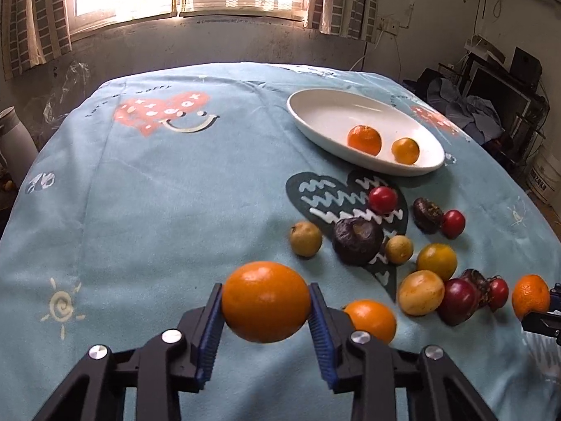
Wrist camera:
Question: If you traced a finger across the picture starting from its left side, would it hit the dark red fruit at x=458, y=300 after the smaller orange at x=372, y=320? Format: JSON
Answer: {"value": "yes"}

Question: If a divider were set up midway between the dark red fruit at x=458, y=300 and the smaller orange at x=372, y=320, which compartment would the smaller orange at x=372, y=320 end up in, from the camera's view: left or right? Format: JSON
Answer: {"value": "left"}

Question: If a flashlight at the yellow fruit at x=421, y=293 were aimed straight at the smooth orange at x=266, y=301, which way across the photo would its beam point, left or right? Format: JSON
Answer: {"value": "left"}

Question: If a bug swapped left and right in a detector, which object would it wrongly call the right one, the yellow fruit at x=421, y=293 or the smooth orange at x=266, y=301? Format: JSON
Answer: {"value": "the smooth orange"}

